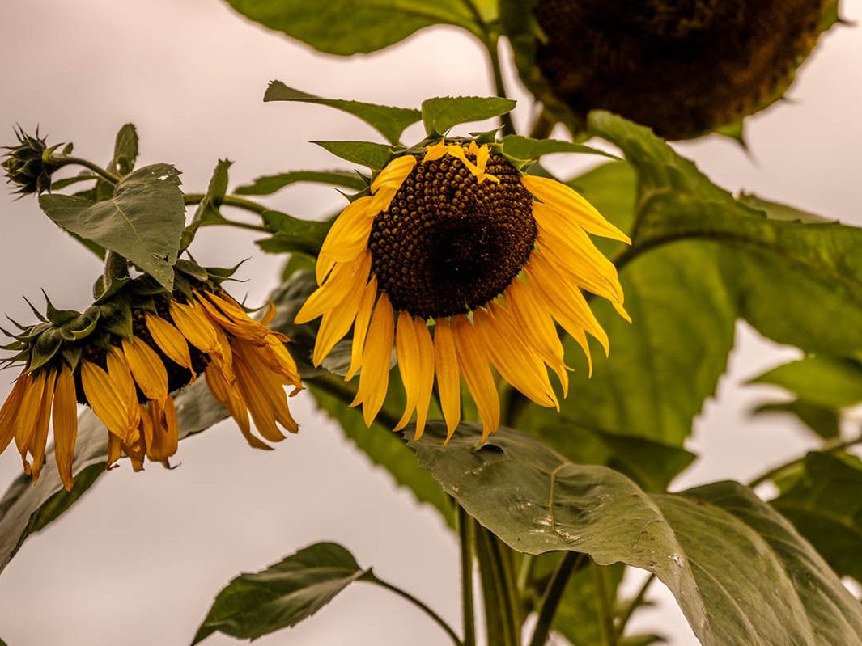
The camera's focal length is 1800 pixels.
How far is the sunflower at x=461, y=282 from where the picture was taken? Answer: ~71.1 centimeters
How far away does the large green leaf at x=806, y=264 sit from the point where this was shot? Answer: ~85.9 centimeters
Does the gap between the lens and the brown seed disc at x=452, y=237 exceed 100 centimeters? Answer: No
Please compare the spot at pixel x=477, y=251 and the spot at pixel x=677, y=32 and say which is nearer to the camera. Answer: The spot at pixel x=477, y=251
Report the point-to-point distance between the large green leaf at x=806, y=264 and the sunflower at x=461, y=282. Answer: ~20.8 centimeters
